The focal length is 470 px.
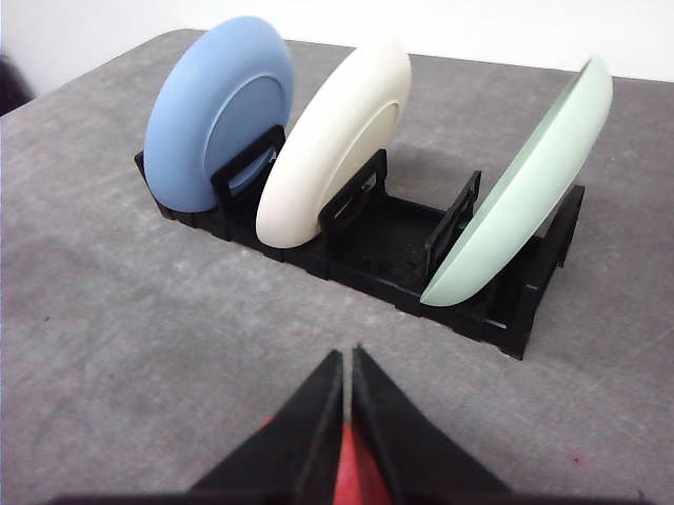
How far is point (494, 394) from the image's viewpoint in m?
0.335

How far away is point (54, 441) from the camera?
0.349 meters

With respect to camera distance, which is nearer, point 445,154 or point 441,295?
point 441,295

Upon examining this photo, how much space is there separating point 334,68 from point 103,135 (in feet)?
1.162

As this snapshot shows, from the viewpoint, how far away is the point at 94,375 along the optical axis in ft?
1.268

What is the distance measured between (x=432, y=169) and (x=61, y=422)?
417mm

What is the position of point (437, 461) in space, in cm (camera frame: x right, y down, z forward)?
(1.4, 3.3, 7.4)

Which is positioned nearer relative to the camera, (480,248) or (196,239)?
(480,248)

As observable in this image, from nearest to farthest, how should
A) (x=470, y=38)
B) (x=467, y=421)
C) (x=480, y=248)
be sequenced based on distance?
(x=480, y=248)
(x=467, y=421)
(x=470, y=38)

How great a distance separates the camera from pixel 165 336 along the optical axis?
0.406m

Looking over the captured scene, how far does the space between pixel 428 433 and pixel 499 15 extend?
0.703 meters

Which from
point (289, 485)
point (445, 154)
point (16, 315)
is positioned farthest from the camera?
point (445, 154)

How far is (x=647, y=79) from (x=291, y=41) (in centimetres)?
56.0

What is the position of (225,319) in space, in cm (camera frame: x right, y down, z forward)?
(-10.4, 5.9, 41.1)

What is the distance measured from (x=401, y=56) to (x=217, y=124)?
0.529 ft

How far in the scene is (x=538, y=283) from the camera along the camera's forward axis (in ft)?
0.995

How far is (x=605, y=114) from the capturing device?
26.8 cm

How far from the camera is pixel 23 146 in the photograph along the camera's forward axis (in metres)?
0.687

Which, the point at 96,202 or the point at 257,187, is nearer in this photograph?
the point at 257,187

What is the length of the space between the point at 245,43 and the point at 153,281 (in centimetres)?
23.3

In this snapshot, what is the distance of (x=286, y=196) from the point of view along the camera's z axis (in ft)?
1.092

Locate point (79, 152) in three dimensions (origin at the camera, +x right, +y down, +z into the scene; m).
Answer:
(-0.366, -0.136, 0.657)

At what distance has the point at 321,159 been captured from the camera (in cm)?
32.3
